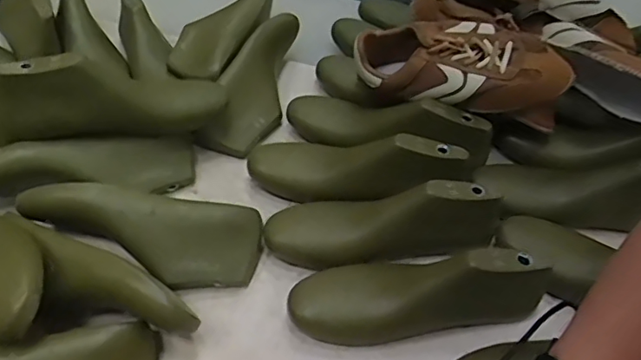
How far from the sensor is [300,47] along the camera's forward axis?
40.19 inches

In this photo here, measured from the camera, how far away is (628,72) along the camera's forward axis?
638 millimetres

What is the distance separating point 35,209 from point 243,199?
23.2 cm

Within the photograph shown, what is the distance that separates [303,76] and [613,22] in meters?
0.427

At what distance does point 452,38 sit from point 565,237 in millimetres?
264

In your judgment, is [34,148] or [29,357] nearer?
[29,357]

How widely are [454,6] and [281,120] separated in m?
0.274

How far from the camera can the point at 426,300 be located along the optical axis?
0.532 metres

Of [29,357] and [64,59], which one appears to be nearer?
[29,357]

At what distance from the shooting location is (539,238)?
61.8 centimetres

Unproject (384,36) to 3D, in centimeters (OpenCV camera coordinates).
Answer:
(8.4, -18.9, 70.8)

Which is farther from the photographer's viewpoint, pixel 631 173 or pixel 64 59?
pixel 631 173

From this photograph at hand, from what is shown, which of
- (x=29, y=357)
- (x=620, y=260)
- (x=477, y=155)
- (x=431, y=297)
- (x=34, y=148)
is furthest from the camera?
(x=477, y=155)

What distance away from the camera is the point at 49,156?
0.590 m

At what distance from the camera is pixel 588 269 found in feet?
1.981

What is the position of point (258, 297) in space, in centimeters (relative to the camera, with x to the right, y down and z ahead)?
(-6.7, 12.8, 58.5)

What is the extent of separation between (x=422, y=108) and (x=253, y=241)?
0.849 feet

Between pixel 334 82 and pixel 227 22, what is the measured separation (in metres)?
0.174

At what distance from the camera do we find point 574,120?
2.404ft

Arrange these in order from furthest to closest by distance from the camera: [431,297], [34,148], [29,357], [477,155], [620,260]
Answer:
1. [477,155]
2. [34,148]
3. [431,297]
4. [29,357]
5. [620,260]

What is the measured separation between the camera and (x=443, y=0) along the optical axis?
709 millimetres

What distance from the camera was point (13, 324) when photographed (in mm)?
444

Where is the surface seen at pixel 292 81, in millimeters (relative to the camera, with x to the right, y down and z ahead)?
(-42, -150, 813)
